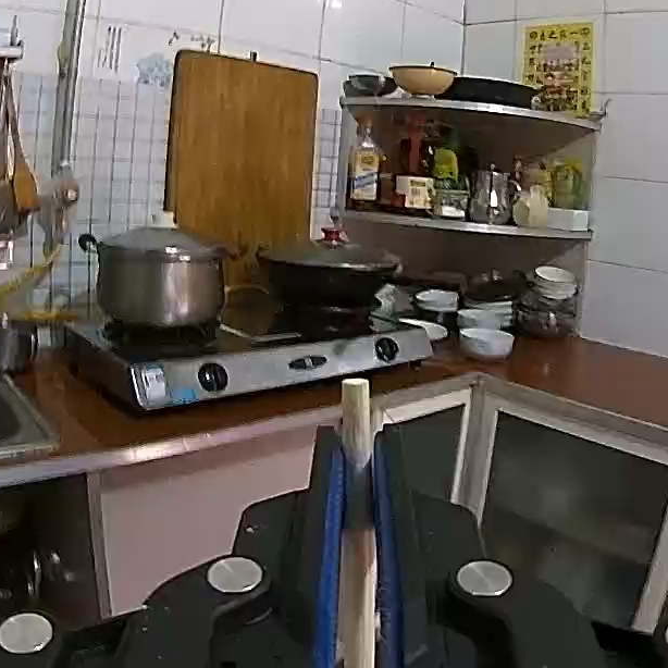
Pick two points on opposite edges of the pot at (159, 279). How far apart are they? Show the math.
Real size ~ 24.6 cm
Edge pixels: (95, 290), (223, 259)
Size in pixels = sqrt((223 - 95)**2 + (290 - 259)**2) = 132 px
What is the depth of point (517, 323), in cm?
194.8
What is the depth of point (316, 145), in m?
1.812
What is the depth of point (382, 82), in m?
1.833
